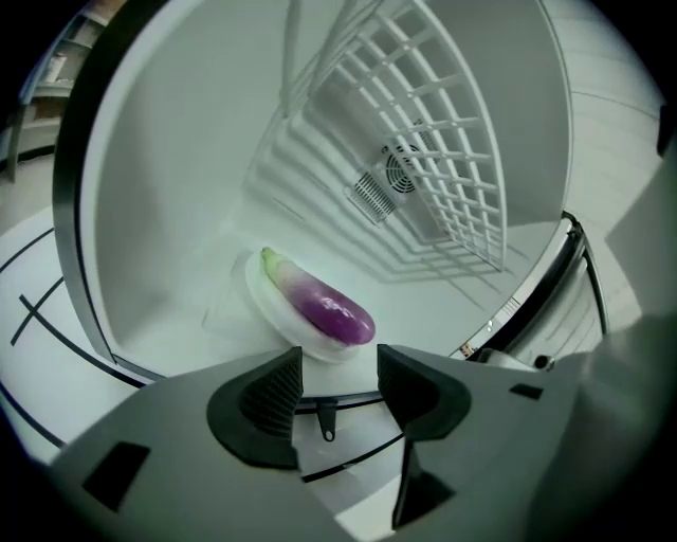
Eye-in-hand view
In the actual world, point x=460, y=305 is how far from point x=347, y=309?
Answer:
22.0 centimetres
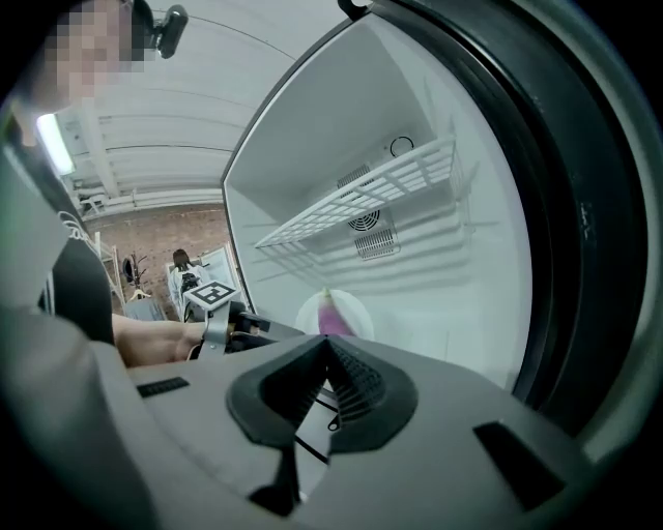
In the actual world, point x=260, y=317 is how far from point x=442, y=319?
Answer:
32.5 centimetres
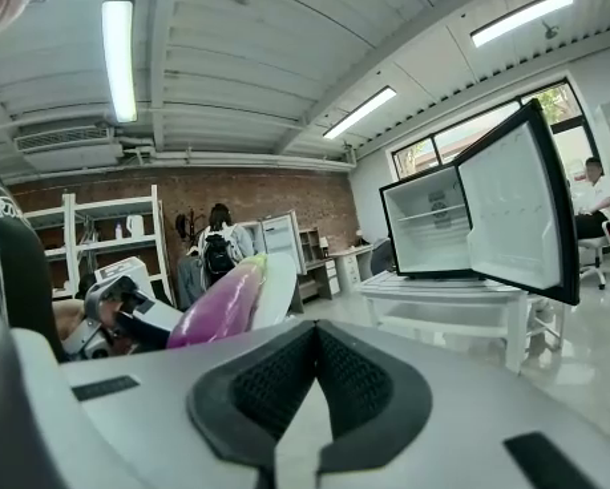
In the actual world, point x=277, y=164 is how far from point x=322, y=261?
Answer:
189.7 centimetres
